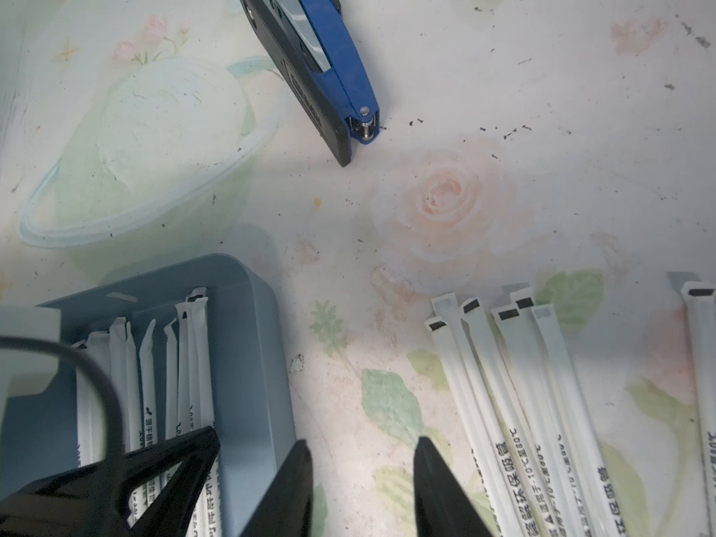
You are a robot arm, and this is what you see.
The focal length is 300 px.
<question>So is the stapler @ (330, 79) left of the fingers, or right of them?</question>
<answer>Left, as far as I can tell.</answer>
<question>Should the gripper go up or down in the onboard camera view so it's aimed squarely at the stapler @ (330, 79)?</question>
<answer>The answer is up.</answer>
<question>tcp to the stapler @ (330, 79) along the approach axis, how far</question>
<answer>6.9 in in the pointing direction.</answer>
